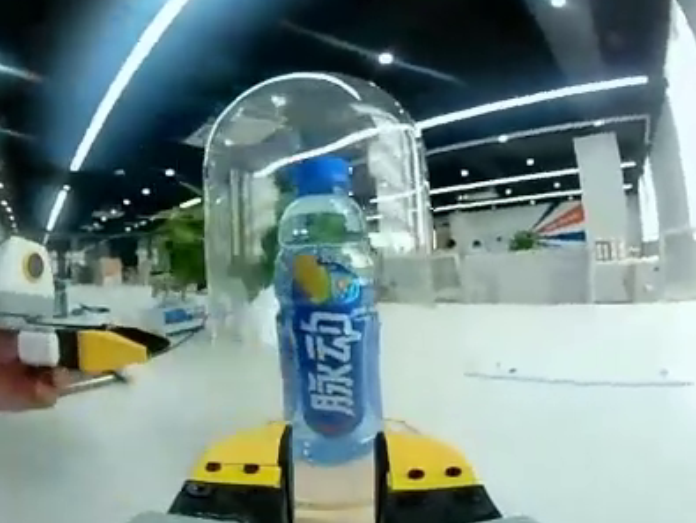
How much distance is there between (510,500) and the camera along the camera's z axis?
0.584 feet

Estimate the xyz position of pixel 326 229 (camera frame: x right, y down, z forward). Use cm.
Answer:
(-1.3, -1.9, 22.9)

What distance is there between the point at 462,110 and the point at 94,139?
4486 mm

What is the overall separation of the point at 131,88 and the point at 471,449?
13.242 feet

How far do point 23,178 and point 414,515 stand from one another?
6360mm

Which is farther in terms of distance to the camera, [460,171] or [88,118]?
[460,171]

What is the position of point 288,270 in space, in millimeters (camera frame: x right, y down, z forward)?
(-37, 6, 230)

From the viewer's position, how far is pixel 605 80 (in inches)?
114.69

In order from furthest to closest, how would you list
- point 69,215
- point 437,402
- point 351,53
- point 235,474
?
point 69,215 → point 351,53 → point 437,402 → point 235,474

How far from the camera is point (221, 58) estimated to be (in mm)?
2844

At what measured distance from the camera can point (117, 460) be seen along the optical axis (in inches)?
8.79

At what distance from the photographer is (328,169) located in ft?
0.774

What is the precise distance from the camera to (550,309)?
87.0cm

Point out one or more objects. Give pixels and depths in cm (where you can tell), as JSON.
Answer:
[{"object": "clear cover", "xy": [318, 194]}, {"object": "table", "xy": [673, 467]}, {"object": "Mizone bottle", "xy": [330, 317], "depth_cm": 22.3}]

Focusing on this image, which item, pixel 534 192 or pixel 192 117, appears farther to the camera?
pixel 534 192

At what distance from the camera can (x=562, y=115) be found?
3850 mm

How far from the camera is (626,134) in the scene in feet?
12.880

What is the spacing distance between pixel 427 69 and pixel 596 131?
2.795 metres
